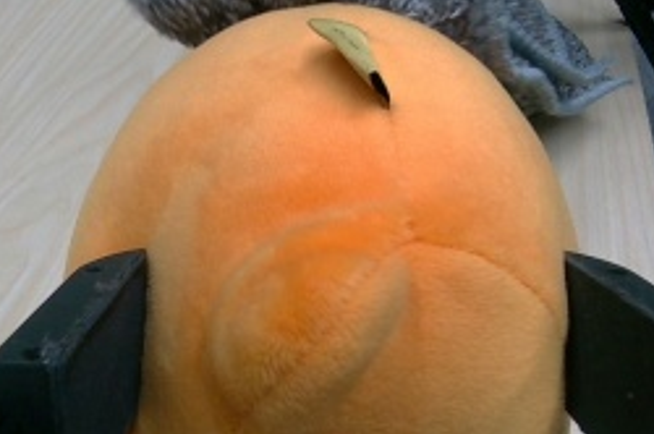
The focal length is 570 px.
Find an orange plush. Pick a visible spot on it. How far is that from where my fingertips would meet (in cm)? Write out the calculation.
Where the fingertips would meet: at (347, 281), depth ≈ 11.2 cm
Orange plush: at (346, 223), depth ≈ 7.6 cm
Ahead = object depth - fingertip depth = 7.6 - 11.2 = -3.6 cm
Right of the fingertips ≈ -0.4 cm
Down from the fingertips ≈ -1.0 cm
Straight-line distance = √(ahead² + right² + down²) = √((-3.6)² + (-0.4)² + (-1.0)²) = 3.8 cm
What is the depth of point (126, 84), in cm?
27.7
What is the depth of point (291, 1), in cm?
14.1
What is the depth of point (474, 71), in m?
0.09
